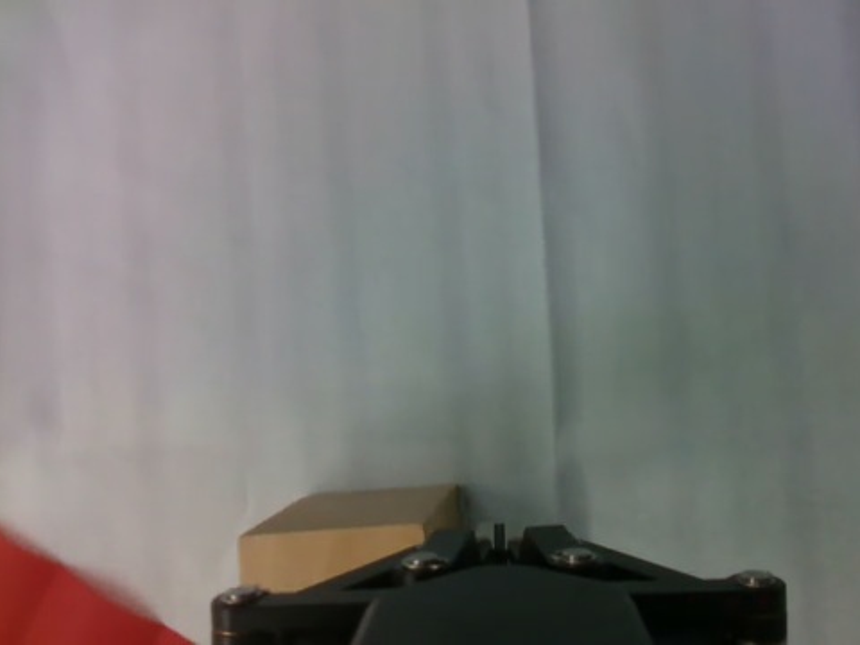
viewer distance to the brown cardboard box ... 241 mm
